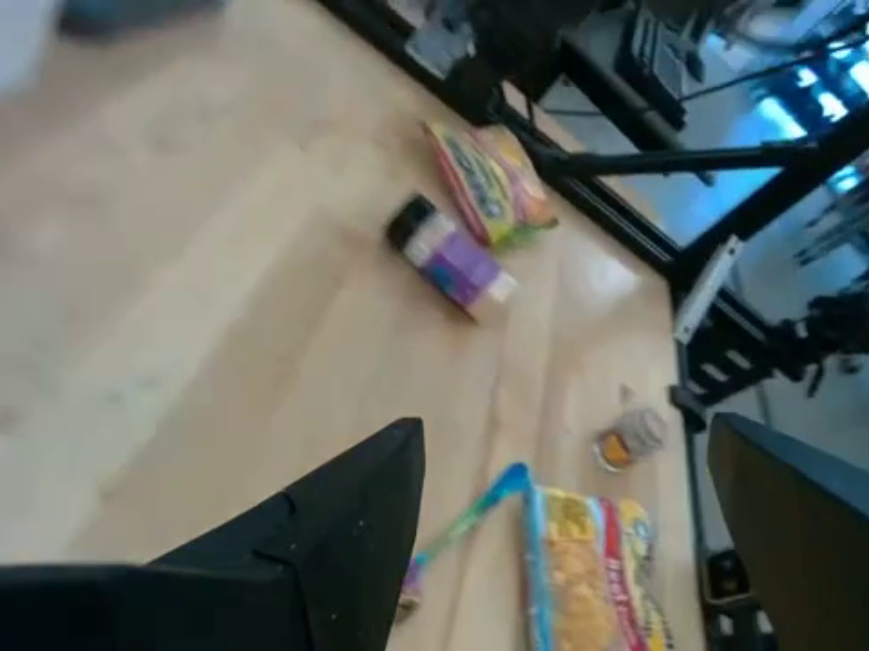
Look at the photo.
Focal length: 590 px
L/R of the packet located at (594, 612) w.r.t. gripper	Right
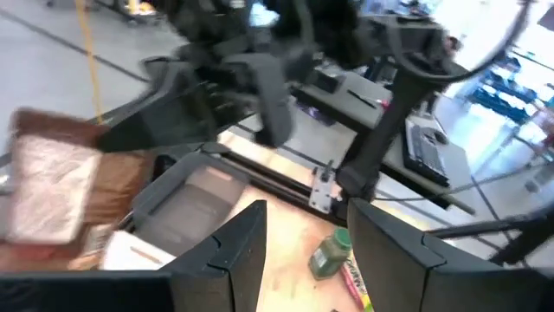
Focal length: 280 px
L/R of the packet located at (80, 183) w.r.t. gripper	Left
